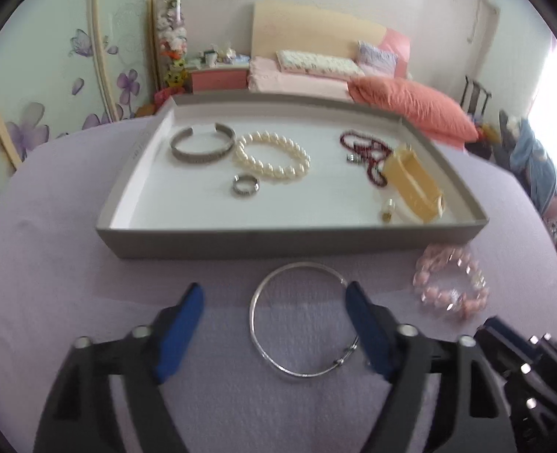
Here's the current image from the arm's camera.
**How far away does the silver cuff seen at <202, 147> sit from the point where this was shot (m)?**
0.212 m.

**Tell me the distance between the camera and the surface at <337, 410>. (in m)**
0.092 m.

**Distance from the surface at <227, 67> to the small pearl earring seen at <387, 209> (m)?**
1.742 m.

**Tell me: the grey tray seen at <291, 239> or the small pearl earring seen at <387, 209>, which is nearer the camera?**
The grey tray.

